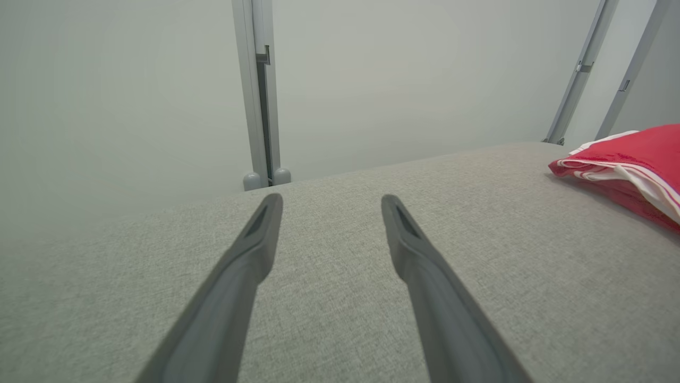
Judging by eye, pixel (112, 73) is 16.8 in from the camera.
Looking through the camera, pixel (94, 137) is about 18.1 in away.
The distance between the lens and pixel (107, 184) is 19.8 in.
In this image, the depth of pixel (133, 217) is roughly 10.3 in.
Pixel (112, 73) lies at a distance from pixel (107, 184) of about 8.6 in.
Between pixel (338, 58) and pixel (94, 137), the distance is 19.5 in.
The camera sees pixel (163, 152) at a depth of 20.4 in.
Pixel (133, 217) lies at a distance from pixel (163, 152) of about 12.2 in.
